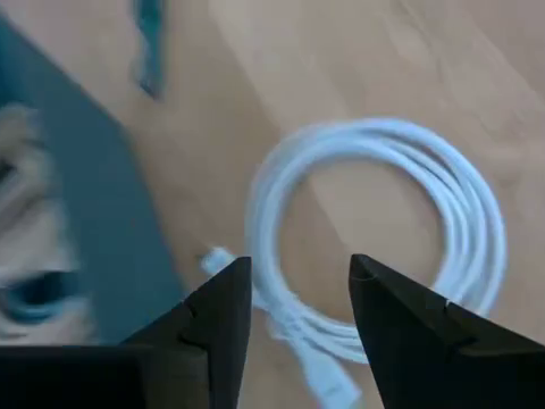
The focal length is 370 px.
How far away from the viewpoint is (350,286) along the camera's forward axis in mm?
105

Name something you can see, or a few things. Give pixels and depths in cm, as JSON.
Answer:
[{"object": "white coil", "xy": [376, 228], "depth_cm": 22.2}]

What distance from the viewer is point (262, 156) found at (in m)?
0.251

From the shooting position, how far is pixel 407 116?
0.762 feet

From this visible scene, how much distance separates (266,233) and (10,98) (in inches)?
7.87

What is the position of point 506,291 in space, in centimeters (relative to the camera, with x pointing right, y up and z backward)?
(12.6, -4.7, -19.9)

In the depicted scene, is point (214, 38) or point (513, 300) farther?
point (214, 38)

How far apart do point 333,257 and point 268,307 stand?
0.049 meters

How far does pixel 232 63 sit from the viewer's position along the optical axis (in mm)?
273

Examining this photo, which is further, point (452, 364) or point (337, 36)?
point (337, 36)

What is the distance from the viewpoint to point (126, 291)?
16.8cm

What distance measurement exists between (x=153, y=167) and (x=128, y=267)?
108 mm

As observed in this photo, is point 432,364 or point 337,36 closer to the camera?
point 432,364

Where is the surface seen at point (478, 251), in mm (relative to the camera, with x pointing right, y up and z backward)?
(110, -25, -198)

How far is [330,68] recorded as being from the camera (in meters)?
0.252

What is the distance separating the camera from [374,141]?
0.227 metres

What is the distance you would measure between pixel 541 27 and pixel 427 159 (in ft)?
0.347

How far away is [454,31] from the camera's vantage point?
236 millimetres
